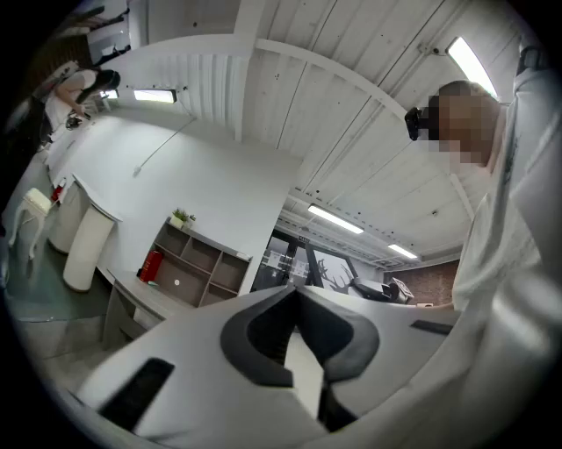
Question: So how far is point [322, 193] from point [260, 253], in meters? No need to be exact. Return JSON.
Answer: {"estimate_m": 1.7}

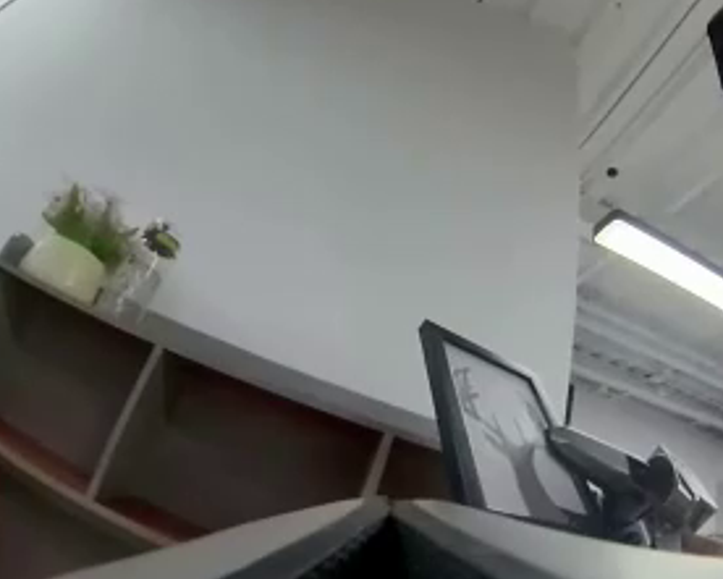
Question: So how far is point [551, 113] from point [527, 93], in meters? No need to be exact. Return JSON.
Answer: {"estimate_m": 0.1}

